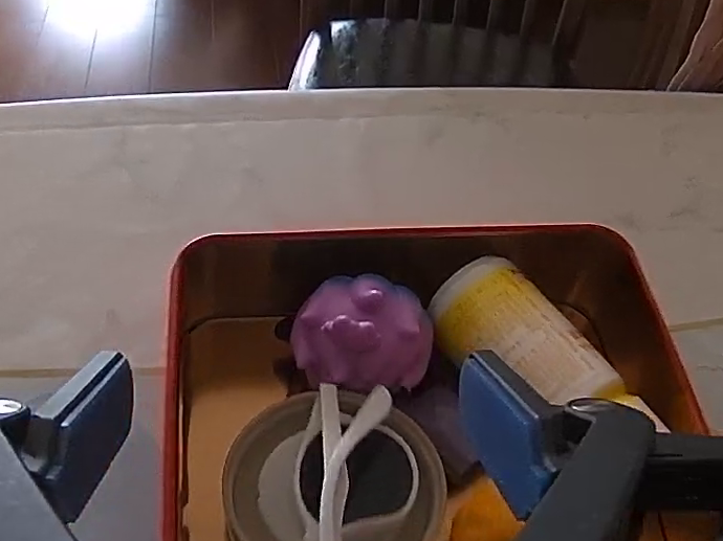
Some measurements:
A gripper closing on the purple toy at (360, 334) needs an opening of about 5.0 centimetres.
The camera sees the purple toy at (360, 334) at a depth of 26.5 centimetres.
